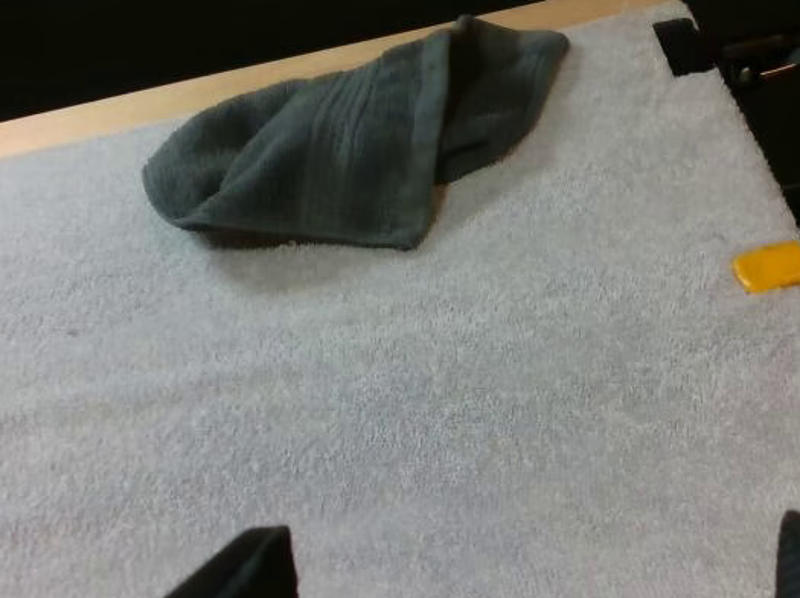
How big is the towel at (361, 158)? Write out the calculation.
True size: about 24.6 cm
Endpoints: (176, 224), (546, 94)
Size in pixels = sqrt((546 - 176)^2 + (224 - 94)^2) = 392 px
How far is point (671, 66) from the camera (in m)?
0.603
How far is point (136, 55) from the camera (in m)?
1.018
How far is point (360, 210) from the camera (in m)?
0.529
